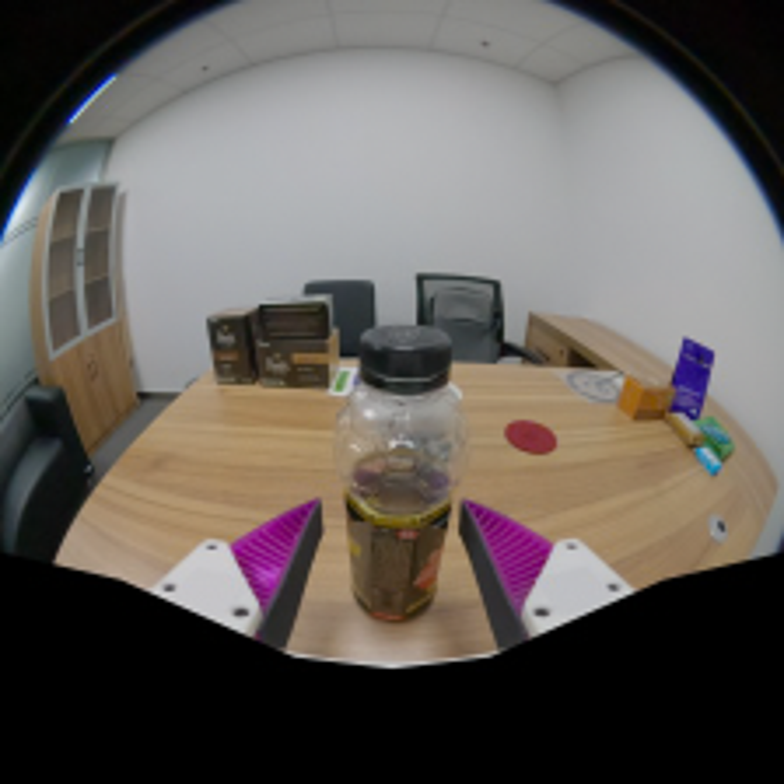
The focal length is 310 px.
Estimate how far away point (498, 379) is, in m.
0.65
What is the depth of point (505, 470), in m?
0.38
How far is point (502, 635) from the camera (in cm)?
6.6
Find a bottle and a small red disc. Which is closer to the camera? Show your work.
Bottle: pixel (400, 439), depth ≈ 12.7 cm
Small red disc: pixel (530, 435), depth ≈ 45.7 cm
Compare the depths: 12.7 < 45.7
Closer to the camera: bottle
